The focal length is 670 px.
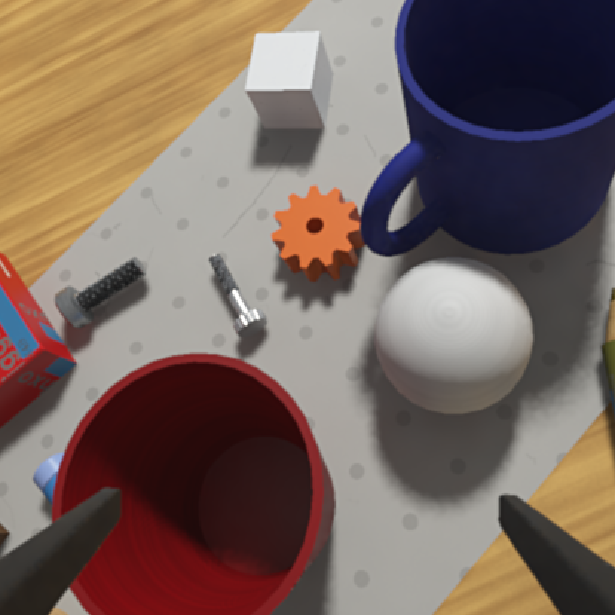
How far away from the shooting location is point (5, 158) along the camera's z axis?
0.360 meters

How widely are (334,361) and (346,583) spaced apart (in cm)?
8.6

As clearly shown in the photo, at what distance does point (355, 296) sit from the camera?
0.288 m

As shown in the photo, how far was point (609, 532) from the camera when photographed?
0.237m

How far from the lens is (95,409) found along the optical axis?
0.211 metres

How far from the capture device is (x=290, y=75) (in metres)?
0.296

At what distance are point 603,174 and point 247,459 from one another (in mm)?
173

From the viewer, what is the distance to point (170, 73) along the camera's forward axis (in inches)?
13.87

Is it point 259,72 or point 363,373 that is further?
point 259,72

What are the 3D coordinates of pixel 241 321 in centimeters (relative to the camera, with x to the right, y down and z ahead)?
(-2.8, 0.6, 28.2)

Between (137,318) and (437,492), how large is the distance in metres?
0.153

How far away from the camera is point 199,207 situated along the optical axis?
32.1cm

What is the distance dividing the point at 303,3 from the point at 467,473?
0.247 m

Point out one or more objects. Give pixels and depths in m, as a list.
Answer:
- bolt (238, 302): 0.289 m
- ball (453, 334): 0.216 m
- mug (517, 69): 0.286 m
- gear (323, 245): 0.280 m
- cup (196, 501): 0.271 m
- cube (290, 79): 0.295 m

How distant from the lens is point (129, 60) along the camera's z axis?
14.24 inches

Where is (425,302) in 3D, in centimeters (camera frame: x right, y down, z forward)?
(3.9, -0.2, 22.2)
